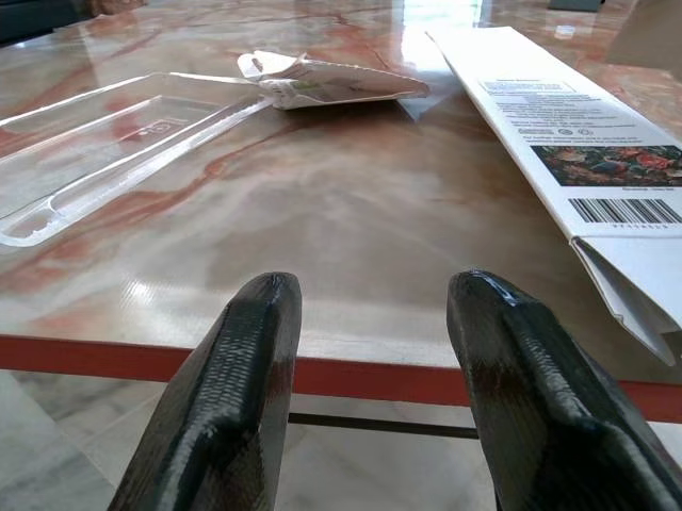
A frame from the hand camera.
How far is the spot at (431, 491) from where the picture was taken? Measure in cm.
roughly 80.0 cm
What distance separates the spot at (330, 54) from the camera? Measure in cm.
roughly 40.6 cm
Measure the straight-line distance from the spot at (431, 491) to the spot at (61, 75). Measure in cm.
roughly 83.9 cm
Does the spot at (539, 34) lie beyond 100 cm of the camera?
no
